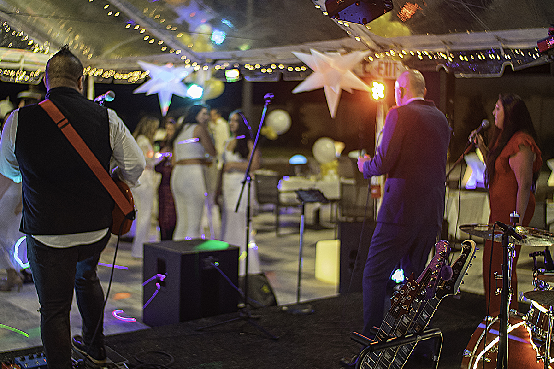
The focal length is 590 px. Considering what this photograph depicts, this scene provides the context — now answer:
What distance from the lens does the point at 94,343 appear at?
3377mm

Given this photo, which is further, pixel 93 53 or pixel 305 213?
pixel 305 213

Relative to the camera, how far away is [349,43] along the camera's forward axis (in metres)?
5.32

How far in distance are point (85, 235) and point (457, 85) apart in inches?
561

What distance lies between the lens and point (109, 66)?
589 centimetres

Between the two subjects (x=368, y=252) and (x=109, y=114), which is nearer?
(x=109, y=114)

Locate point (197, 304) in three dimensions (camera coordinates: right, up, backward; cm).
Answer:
(-61, -92, -448)

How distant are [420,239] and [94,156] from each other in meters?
2.02

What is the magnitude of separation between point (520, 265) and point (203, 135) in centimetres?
468

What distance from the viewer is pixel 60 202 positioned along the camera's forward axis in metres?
2.86

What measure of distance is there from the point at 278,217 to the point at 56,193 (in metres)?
7.00

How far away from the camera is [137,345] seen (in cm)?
392

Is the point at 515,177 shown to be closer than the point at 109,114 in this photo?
No

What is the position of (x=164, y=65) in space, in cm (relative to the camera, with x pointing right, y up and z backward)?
(-120, 128, -623)

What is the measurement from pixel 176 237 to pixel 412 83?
149 inches

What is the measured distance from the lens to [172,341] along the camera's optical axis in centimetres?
403

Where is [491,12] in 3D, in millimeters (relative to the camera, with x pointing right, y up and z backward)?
(1572, 1261, -4360)

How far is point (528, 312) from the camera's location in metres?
3.18

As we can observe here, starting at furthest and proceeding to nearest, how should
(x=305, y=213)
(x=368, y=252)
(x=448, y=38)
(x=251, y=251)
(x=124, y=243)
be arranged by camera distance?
(x=305, y=213)
(x=124, y=243)
(x=251, y=251)
(x=448, y=38)
(x=368, y=252)

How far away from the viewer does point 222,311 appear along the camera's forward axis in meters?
4.65

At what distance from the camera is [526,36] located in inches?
180

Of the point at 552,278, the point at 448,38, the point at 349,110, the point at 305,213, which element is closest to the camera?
the point at 552,278

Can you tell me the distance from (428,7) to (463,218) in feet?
14.3
